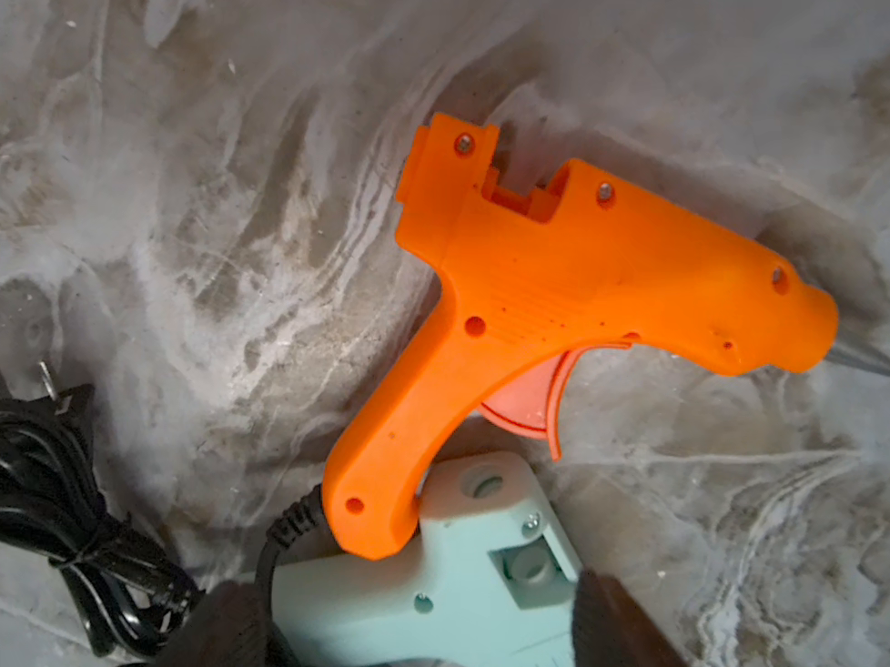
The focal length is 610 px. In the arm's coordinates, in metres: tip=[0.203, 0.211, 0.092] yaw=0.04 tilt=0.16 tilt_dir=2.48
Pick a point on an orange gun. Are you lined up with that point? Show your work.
Orange gun: pixel (581, 266)
Where the gripper would land: (453, 398)
Error right in the picture ≈ 0.027 m
Error up in the picture ≈ 0.033 m
Picture right, in the arm's axes = (cos(yaw), sin(yaw)) = (cos(0.04), sin(0.04)) = (0.999, 0.040)
Picture up, in the arm's axes = (-sin(yaw), cos(yaw)) = (-0.040, 0.999)
Move = error right · picture right + error up · picture up = 0.027 · (0.999, 0.040) + 0.033 · (-0.040, 0.999) = (0.026, 0.034) m
Target = tip + move = (0.203, 0.211) + (0.026, 0.034) = (0.229, 0.245) m
Length of the move = √(0.026² + 0.034²) = 0.043 m
Lined up (within 0.02 m)? 0.043 ≥ 0.02, so no
